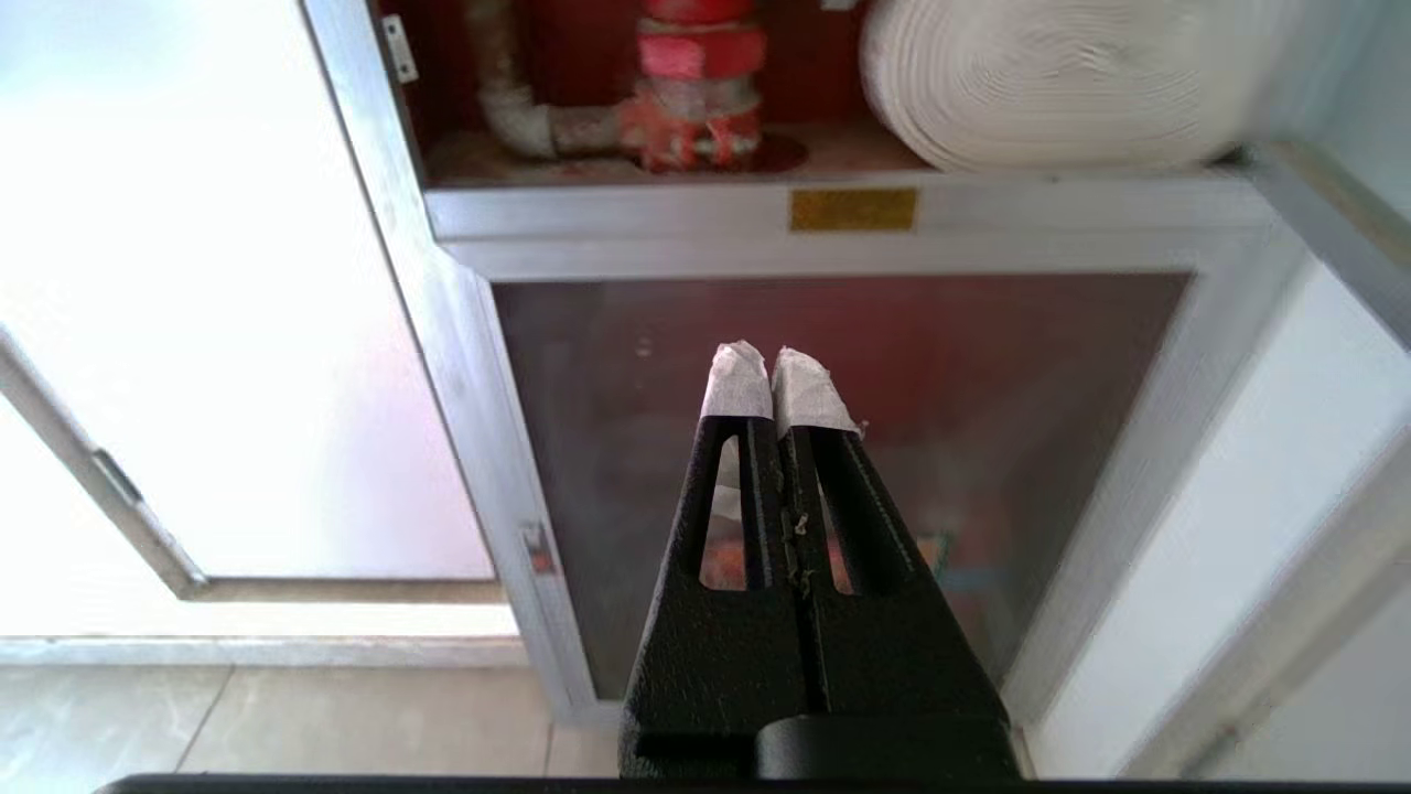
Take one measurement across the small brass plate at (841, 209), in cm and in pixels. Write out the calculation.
Real span ≈ 9.2 cm
Edge pixels: (787, 210), (917, 208)
Span in pixels = √((917 - 787)² + (210 - 208)²) = 130 px
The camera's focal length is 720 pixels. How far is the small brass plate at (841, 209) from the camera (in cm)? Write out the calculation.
Distance = focal length · real span / span in pixels = 720 · 9.2 / 130 = 51.0 cm
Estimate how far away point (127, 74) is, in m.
0.677
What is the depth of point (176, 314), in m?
0.855
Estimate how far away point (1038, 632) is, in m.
0.873
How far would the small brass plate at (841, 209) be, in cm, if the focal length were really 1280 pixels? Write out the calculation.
Distance = focal length · real span / span in pixels = 1280 · 9.2 / 130 = 90.6 cm
